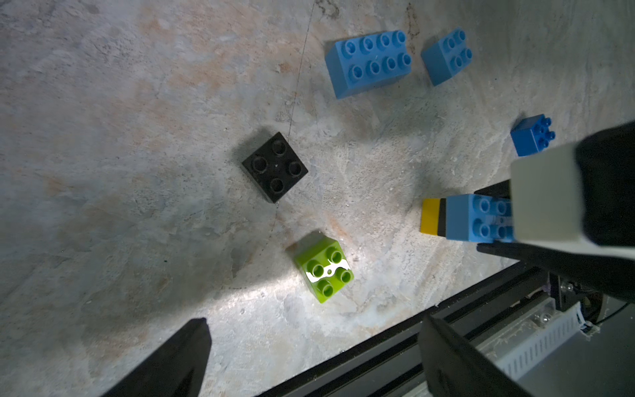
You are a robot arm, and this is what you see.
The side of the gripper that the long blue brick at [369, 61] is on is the right.
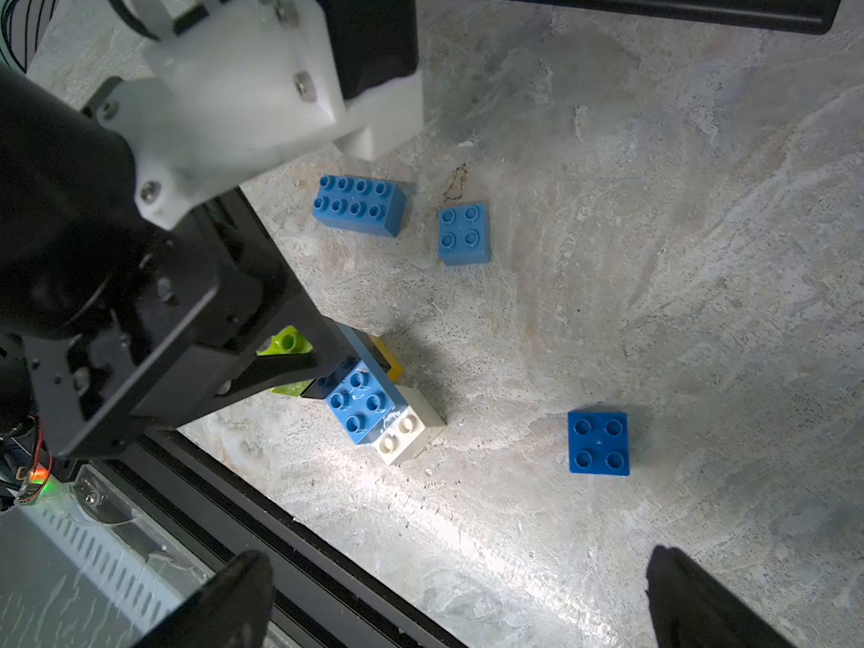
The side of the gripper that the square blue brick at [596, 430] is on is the right.
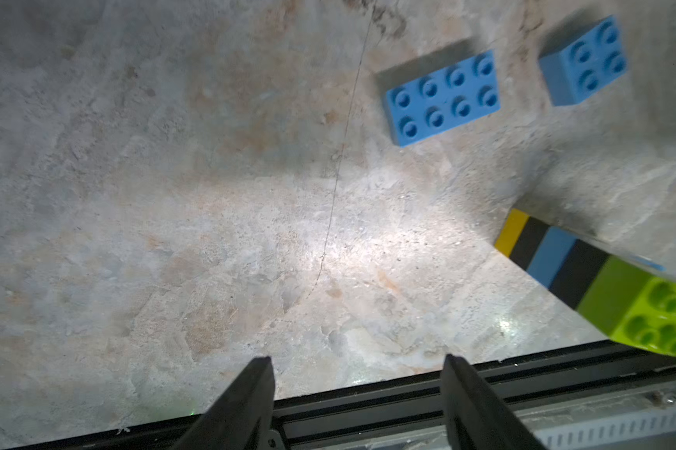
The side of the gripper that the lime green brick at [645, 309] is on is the right.
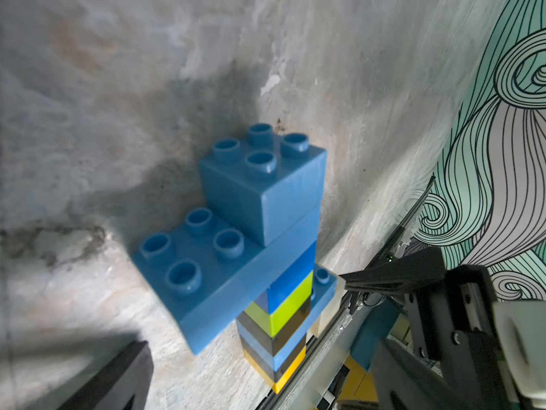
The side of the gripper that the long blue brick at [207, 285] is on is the left.
